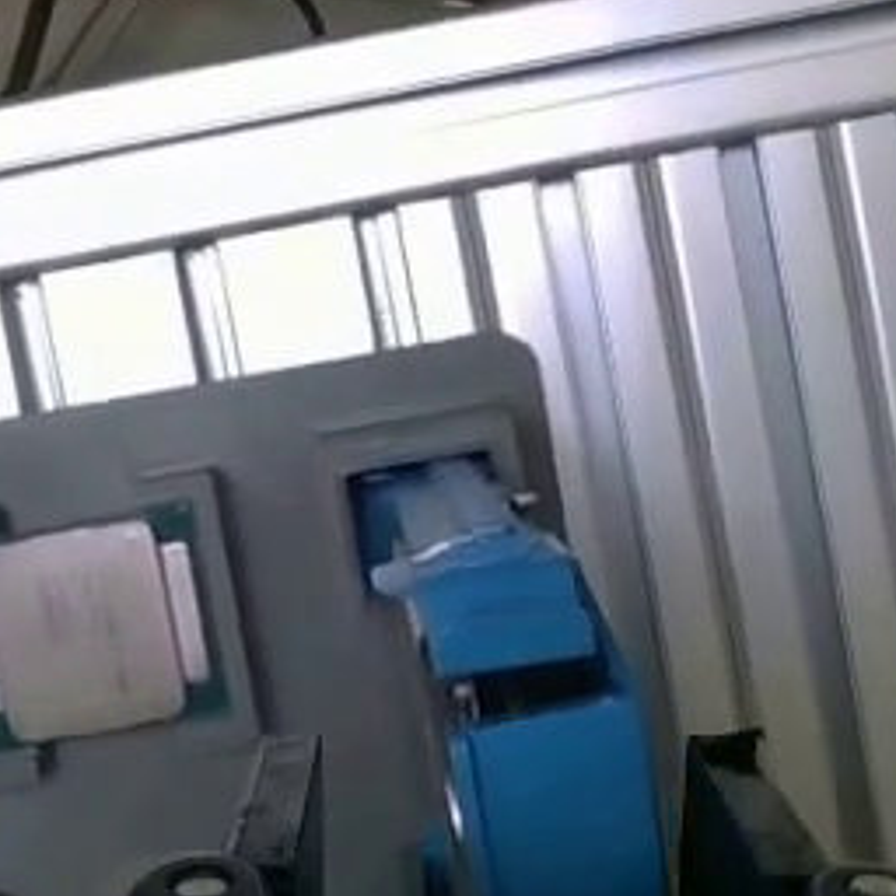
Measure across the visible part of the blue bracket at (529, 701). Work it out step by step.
Actual span ≈ 2.1 cm
Opposite edges: (446, 728), (626, 671)
Span in pixels = sqrt((626 - 446)^2 + (728 - 671)^2) = 189 px
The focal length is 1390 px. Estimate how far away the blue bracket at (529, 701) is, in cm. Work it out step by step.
Depth = focal length * actual span / span in pixels = 1390 * 2.1 / 189 = 15.4 cm
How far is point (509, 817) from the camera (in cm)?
14.2
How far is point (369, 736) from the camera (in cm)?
29.8
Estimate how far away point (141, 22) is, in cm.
109.0
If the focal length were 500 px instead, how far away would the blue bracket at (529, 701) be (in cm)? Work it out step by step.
Depth = focal length * actual span / span in pixels = 500 * 2.1 / 189 = 5.6 cm
